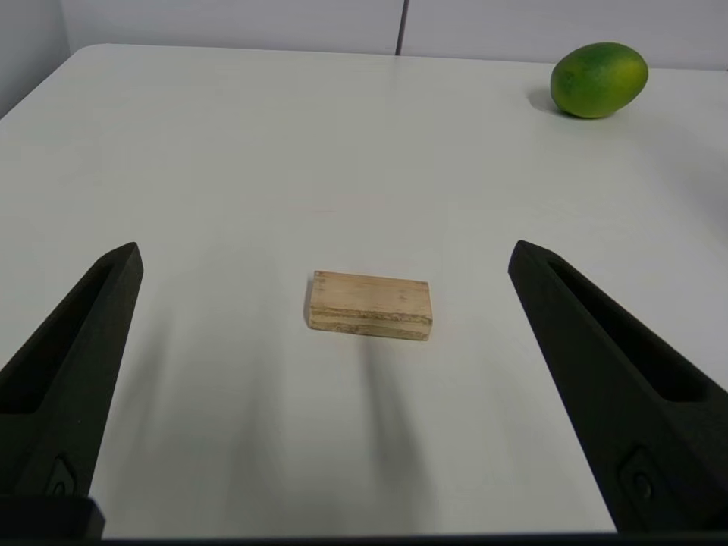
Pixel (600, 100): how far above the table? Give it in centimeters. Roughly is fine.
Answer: Approximately 2 cm
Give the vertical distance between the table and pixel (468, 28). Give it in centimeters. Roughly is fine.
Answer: Approximately 3 cm
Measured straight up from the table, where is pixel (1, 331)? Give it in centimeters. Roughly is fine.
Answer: Approximately 0 cm
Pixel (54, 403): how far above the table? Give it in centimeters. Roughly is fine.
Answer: Approximately 12 cm
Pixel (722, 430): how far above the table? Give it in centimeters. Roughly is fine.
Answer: Approximately 12 cm
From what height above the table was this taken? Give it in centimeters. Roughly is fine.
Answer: Approximately 18 cm
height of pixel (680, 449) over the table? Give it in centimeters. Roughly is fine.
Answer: Approximately 12 cm
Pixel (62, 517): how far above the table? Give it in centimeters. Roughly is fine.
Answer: Approximately 12 cm
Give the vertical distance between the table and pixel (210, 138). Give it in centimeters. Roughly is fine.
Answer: Approximately 0 cm
